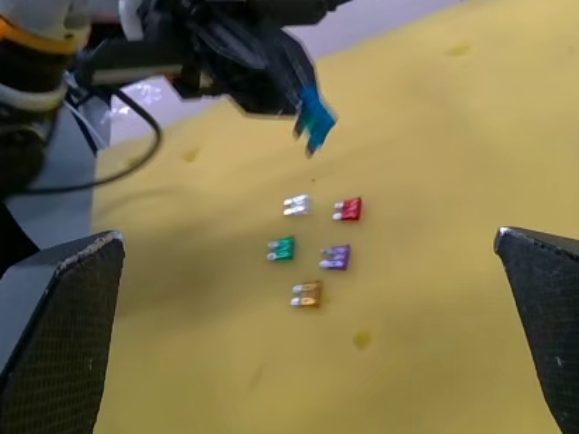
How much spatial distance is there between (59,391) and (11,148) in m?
0.314

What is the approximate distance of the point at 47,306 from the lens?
0.224 ft

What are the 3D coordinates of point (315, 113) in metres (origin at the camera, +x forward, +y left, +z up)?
(0.188, -0.008, 0.036)

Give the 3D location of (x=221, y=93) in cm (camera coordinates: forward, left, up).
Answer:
(24.2, 3.1, 5.5)

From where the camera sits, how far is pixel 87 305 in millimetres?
82

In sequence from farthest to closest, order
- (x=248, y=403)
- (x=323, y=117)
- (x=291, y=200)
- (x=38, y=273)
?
(x=291, y=200)
(x=248, y=403)
(x=323, y=117)
(x=38, y=273)

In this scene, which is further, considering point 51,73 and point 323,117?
point 51,73

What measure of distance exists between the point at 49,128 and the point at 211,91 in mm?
168

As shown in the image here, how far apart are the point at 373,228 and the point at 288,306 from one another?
7.8cm

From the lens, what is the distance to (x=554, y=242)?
0.300ft

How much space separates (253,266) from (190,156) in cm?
14.7

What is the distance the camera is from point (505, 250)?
4.06 inches

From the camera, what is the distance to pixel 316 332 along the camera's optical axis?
1.074 ft

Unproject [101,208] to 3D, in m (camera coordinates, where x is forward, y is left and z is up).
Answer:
(0.462, 0.162, 0.007)

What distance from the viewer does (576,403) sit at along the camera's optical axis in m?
0.083

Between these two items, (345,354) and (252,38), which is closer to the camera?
(252,38)

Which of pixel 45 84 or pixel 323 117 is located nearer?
pixel 323 117

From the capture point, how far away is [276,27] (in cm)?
21.7

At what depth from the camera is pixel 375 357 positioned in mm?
306

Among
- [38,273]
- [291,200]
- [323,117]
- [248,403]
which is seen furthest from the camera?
[291,200]

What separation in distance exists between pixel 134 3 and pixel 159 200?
229 millimetres

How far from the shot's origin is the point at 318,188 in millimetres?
408

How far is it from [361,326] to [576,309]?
24.5cm
